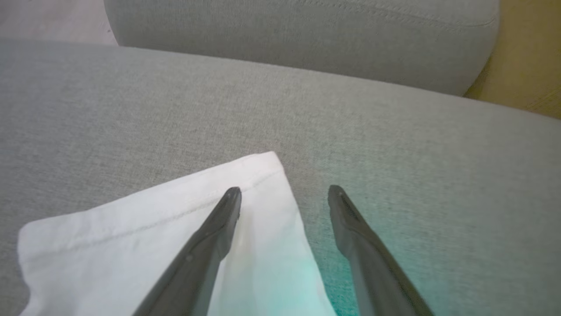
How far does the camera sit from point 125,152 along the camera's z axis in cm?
12.7

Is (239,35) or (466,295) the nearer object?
(466,295)

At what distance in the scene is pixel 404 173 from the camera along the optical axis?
12.6 cm

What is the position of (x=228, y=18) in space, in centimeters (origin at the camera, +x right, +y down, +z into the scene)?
(-6.7, -20.1, 27.1)

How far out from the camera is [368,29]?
0.259 metres

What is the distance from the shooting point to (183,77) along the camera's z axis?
154mm

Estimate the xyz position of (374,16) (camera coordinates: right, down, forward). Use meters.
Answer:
(0.111, -0.187, 0.249)

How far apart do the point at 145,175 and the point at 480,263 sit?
0.607 ft

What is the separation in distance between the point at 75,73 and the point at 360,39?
0.959 ft

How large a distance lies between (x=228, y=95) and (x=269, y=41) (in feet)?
0.599

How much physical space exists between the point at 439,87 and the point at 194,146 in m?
0.349

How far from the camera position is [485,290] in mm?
102

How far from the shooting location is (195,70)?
0.160 meters

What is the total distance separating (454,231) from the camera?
113mm

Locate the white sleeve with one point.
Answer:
(132, 237)

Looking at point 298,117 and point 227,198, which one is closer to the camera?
point 227,198

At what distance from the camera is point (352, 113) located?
0.146 meters

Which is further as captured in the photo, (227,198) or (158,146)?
(158,146)
